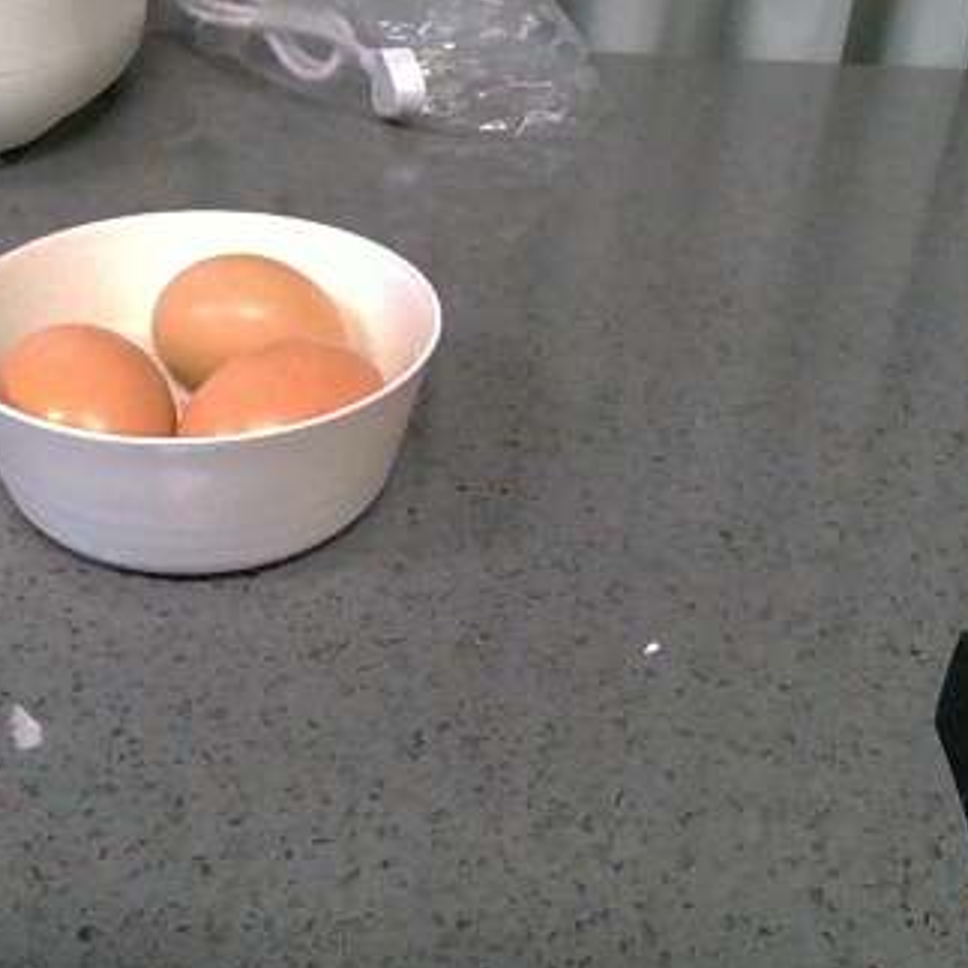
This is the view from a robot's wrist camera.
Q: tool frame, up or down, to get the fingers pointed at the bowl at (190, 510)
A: down
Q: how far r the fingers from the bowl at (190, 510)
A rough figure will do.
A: approx. 156 mm
